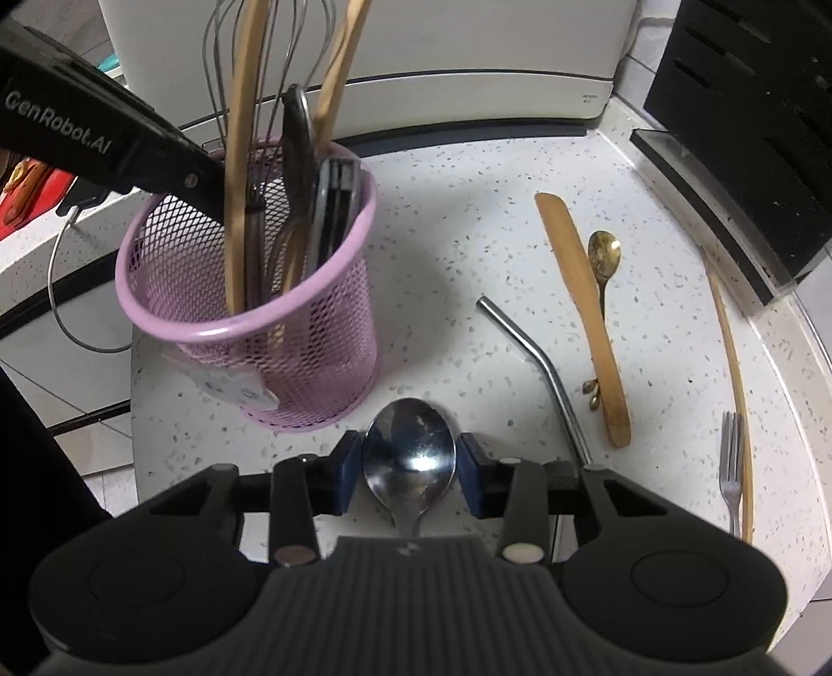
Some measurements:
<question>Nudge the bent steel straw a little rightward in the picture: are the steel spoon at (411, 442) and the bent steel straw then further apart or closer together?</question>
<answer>Further apart</answer>
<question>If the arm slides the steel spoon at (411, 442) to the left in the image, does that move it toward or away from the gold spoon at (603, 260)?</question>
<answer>Away from</answer>
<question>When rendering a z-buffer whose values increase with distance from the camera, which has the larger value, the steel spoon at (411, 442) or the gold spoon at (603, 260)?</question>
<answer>The gold spoon</answer>
